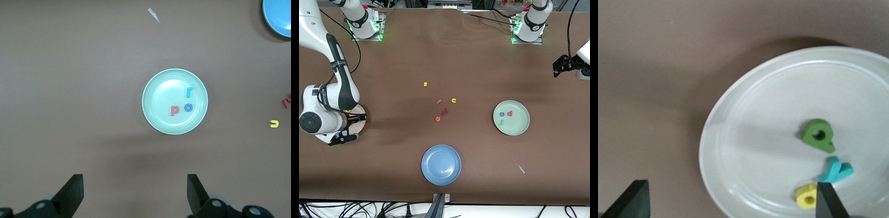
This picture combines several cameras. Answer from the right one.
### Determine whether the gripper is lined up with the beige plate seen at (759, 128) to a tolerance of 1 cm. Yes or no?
no

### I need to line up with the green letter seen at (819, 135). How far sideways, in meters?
right by 0.068 m

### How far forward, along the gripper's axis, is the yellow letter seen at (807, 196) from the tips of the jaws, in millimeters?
107 mm

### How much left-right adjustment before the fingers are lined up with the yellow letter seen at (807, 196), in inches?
right by 2.5 in

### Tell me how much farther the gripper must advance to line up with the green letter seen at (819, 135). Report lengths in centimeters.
8.4 cm

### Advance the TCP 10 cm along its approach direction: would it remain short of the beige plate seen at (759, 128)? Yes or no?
no

